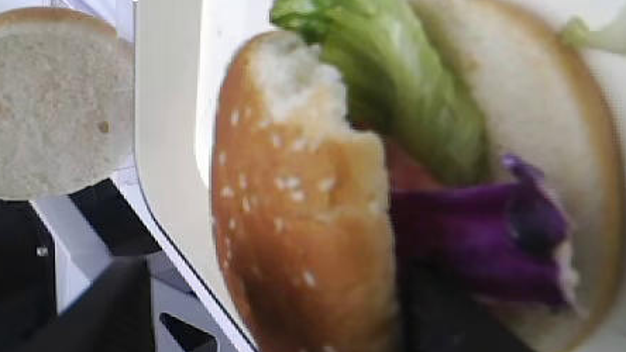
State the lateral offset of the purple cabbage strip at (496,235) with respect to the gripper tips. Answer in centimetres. right by 3.5 cm
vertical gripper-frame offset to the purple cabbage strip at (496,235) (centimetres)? up by 1.7 cm
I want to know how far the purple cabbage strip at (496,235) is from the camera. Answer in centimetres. about 11.0 cm
